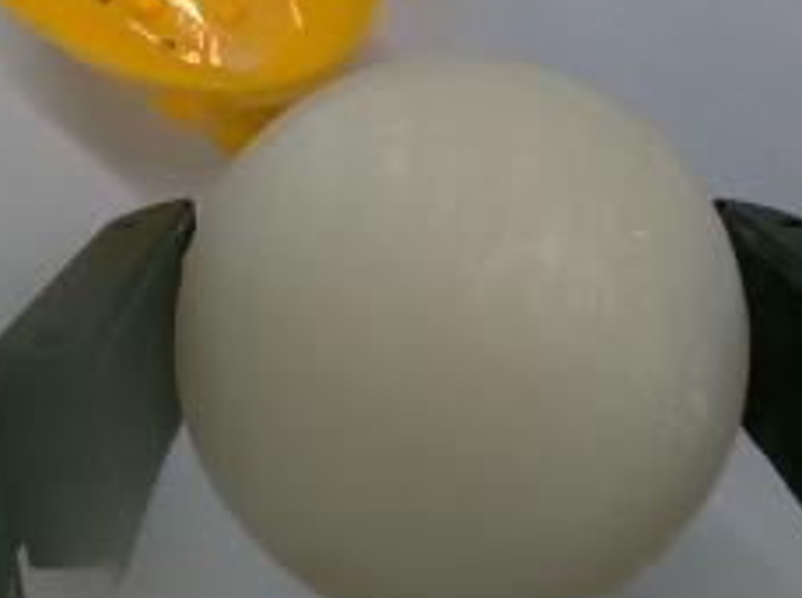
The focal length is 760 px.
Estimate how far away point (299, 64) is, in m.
0.17
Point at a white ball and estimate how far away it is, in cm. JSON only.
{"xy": [464, 309], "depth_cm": 6.8}
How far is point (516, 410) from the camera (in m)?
0.07
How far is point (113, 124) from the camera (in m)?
0.21
